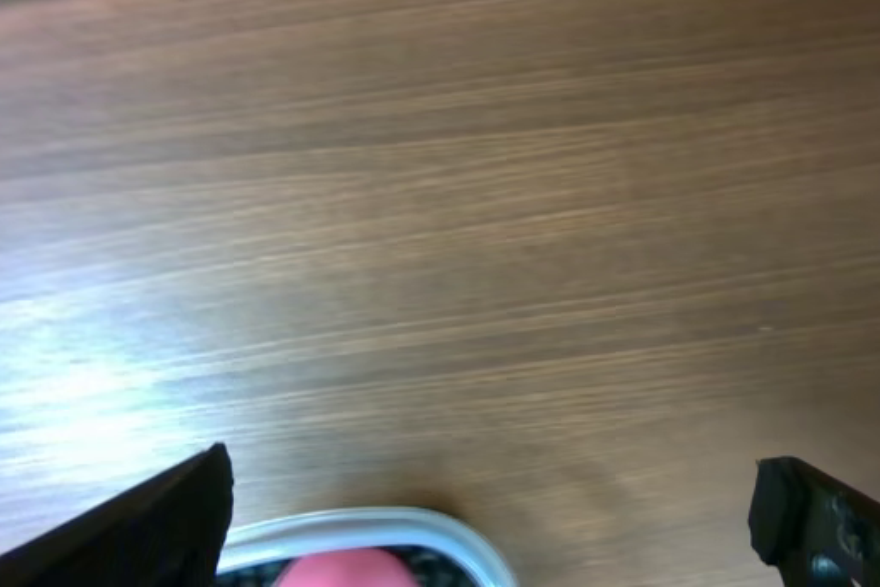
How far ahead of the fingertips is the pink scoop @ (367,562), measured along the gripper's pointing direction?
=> The pink scoop @ (367,562) is 77 mm ahead.
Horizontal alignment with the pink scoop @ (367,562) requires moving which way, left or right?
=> Left, judging by the image.
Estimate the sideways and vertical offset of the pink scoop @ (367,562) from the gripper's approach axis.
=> You'd move 52 mm to the left and 118 mm down.
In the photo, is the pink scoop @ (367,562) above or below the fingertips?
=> The pink scoop @ (367,562) appears below the fingertips in the photo.
